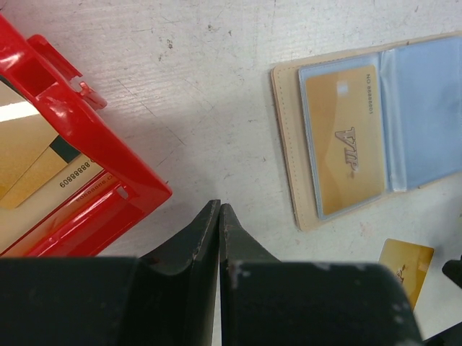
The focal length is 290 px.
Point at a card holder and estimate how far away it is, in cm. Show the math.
Location: (416, 107)
Edge pixels: (376, 52), (401, 190)
Apparent span = sqrt((401 - 376)^2 + (190 - 52)^2) = 140 px
True span ≈ 9.5 cm
Distance from the camera = focal length * true span / apparent span = 290 * 9.5 / 140 = 19.7 cm
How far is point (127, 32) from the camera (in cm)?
14.1
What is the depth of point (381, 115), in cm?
18.4
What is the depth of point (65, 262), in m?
0.03
